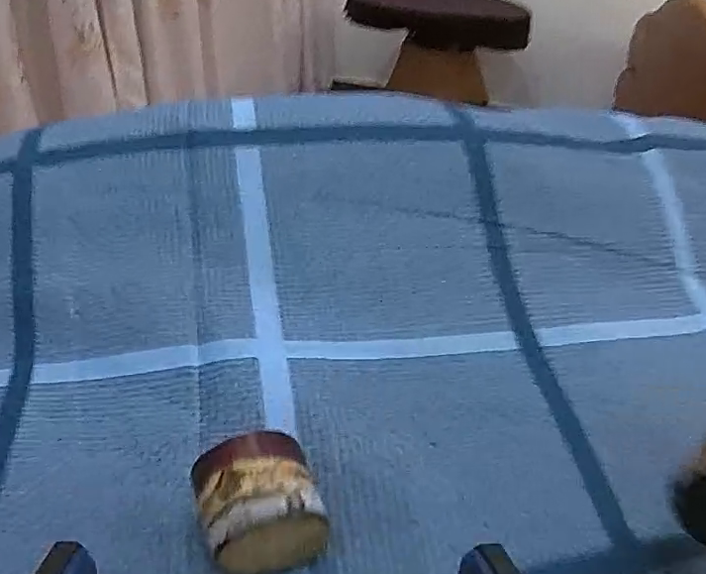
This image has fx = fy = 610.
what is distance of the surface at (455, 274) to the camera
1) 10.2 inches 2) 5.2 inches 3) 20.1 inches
1)
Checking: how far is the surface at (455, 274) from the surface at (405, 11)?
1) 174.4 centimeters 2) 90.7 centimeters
1)
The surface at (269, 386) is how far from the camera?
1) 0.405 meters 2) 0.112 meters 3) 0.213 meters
3)
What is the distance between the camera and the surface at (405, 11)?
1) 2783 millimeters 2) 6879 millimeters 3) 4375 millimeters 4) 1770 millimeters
4)
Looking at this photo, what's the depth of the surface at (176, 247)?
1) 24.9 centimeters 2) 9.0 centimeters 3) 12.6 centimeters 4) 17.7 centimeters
1)
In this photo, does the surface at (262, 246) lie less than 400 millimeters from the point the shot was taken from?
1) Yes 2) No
1)
